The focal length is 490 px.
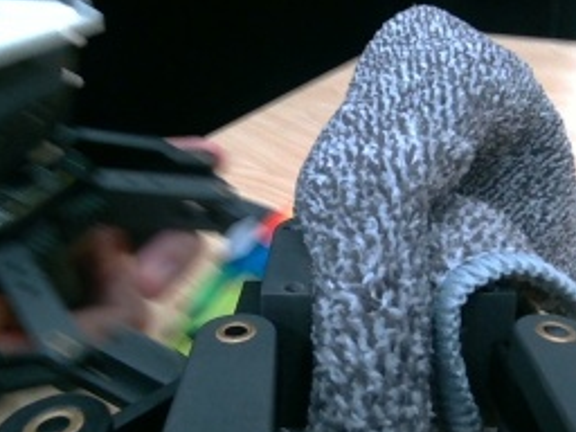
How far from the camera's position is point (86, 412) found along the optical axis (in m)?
0.063

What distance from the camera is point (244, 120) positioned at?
567 mm

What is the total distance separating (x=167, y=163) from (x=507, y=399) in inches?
6.12

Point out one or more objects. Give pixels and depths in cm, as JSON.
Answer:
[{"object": "cloth", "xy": [448, 248], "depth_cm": 8.4}]

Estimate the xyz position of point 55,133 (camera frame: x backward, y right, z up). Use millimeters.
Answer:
(-173, -79, 28)

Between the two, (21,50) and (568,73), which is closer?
(21,50)

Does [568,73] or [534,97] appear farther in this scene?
[568,73]

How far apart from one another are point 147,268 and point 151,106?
2.962 feet

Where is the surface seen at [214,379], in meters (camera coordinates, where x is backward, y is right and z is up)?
(-0.063, -0.009, -0.021)

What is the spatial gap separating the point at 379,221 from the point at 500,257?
0.076 ft

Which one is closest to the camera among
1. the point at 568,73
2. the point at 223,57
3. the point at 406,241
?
the point at 406,241

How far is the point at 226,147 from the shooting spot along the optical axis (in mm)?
524

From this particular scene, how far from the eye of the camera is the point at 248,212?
0.180 metres

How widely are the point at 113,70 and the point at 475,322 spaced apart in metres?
0.997

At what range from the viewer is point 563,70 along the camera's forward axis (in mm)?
445

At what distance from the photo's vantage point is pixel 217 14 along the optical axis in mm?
1073

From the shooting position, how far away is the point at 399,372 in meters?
0.071

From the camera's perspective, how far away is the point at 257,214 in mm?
179
